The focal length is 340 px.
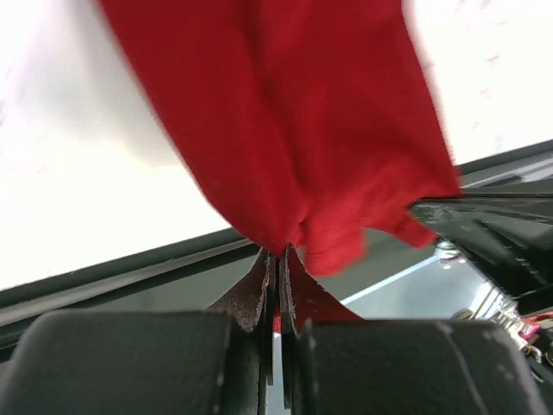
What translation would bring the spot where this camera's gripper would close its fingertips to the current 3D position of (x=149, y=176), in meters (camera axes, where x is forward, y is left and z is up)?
(0.045, 0.074, 0.037)

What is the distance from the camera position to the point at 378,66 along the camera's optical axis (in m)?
0.204

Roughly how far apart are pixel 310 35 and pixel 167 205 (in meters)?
0.132

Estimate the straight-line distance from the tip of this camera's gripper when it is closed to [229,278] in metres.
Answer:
0.139

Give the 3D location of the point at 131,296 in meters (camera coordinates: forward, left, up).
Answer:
(0.231, 0.103, -0.060)

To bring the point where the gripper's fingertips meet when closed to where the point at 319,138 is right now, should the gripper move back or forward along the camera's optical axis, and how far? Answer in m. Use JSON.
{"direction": "forward", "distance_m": 0.054}

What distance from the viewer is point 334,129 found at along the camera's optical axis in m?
0.206

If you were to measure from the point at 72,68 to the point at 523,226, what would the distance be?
23.7 centimetres

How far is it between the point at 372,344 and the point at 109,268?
0.215 metres

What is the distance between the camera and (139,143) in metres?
0.181

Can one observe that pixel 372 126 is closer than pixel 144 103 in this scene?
No

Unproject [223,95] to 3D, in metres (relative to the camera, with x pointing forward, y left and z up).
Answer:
(0.175, 0.030, 0.059)

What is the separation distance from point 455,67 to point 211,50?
238 mm

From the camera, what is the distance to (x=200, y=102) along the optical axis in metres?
0.172

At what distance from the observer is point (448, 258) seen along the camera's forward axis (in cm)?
54.9

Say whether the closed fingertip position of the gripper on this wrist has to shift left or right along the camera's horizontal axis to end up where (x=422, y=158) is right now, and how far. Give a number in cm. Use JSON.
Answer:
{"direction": "right", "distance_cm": 8.9}

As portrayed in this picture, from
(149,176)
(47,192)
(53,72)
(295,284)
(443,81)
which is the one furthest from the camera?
(443,81)

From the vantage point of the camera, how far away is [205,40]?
0.545 feet

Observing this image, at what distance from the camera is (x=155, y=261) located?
229 mm

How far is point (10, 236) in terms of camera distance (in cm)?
16.9

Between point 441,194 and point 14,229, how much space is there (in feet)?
0.785

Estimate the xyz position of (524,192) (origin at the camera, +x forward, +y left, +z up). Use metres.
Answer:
(0.183, -0.133, 0.009)

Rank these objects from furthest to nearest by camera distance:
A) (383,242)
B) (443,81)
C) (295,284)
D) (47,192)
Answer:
1. (383,242)
2. (443,81)
3. (47,192)
4. (295,284)

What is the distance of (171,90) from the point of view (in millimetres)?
167

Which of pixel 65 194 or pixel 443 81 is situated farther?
pixel 443 81

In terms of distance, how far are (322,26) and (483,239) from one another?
0.156 metres

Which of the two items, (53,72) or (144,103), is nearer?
(53,72)
